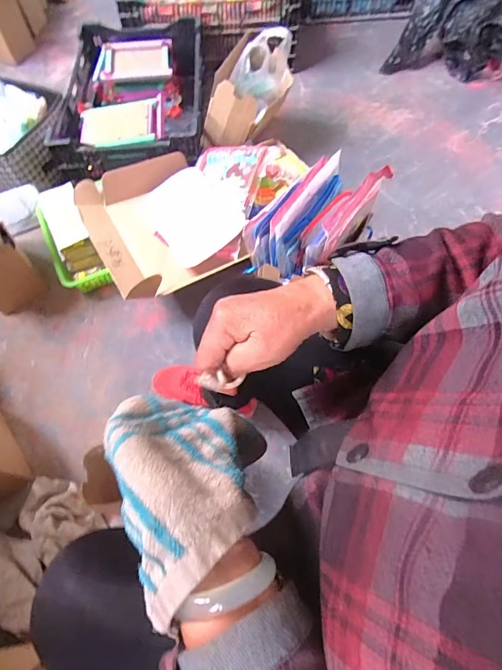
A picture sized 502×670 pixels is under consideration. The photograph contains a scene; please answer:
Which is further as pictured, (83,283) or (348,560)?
(83,283)

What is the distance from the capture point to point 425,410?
0.718 ft

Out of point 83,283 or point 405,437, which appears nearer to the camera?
point 405,437

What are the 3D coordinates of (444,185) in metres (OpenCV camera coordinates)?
(0.573, -0.441, 1.175)

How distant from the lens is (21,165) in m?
1.02

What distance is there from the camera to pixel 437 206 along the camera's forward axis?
1.14 m

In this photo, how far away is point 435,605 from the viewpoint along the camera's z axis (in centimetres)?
15.3

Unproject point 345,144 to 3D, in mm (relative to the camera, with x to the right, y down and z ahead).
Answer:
(304, -614, 1271)

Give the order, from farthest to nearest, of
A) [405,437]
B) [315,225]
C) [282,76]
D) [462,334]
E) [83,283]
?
[282,76]
[83,283]
[315,225]
[462,334]
[405,437]

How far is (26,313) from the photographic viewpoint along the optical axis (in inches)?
36.33

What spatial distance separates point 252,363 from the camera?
0.911 feet

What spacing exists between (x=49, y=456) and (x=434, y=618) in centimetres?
79.4

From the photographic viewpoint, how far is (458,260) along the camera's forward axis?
12.04 inches

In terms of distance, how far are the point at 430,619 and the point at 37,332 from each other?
0.97 meters

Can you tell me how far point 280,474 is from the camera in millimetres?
773

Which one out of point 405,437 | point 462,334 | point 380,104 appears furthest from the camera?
point 380,104

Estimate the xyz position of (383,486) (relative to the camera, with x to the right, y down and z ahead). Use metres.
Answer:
(0.074, 0.086, 0.210)

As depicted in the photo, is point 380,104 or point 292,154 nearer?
point 292,154

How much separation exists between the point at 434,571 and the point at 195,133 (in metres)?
1.05

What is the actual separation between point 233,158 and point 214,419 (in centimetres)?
81.7

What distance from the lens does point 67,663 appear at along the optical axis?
27.9 cm

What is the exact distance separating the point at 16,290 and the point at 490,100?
161.4 centimetres

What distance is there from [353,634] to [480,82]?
1775 mm
